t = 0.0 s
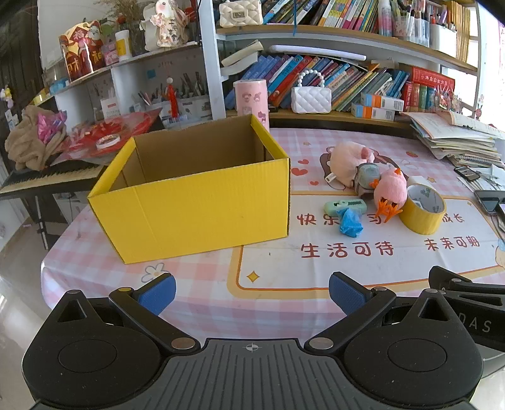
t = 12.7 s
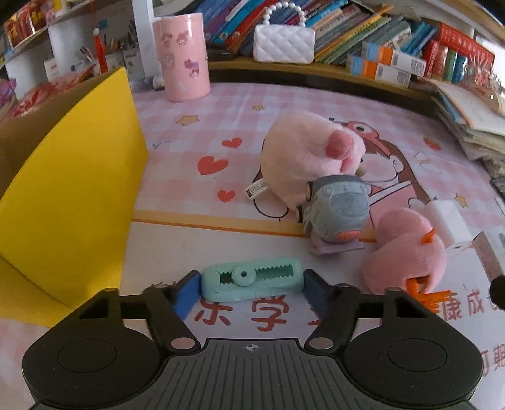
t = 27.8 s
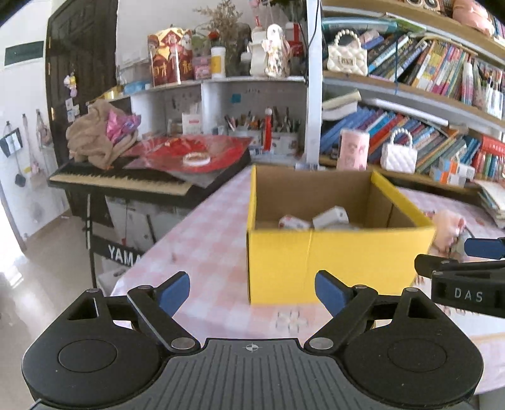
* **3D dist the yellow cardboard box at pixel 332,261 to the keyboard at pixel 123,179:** 0.68 meters
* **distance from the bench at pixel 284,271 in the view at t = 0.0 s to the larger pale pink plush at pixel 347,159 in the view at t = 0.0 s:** 0.23 meters
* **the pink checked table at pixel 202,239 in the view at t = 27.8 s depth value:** 0.42 meters
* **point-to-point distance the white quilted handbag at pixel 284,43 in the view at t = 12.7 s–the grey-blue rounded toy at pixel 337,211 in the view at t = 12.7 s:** 0.41 meters
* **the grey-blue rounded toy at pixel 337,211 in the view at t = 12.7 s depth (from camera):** 0.13 meters
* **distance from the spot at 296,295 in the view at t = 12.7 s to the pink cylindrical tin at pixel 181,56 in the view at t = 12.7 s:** 0.38 meters
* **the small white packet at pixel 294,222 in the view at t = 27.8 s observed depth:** 0.43 meters
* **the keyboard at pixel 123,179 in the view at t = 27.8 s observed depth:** 0.67 meters
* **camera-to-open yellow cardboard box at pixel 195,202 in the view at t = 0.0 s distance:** 0.26 meters
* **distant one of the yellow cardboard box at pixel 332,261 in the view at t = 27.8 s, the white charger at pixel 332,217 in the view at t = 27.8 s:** the white charger
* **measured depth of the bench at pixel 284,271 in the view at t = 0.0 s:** 0.28 meters
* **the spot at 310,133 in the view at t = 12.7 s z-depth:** 0.16 meters
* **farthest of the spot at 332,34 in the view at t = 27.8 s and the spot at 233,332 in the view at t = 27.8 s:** the spot at 332,34 in the view at t = 27.8 s
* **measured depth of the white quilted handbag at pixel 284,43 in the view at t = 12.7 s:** 0.37 meters
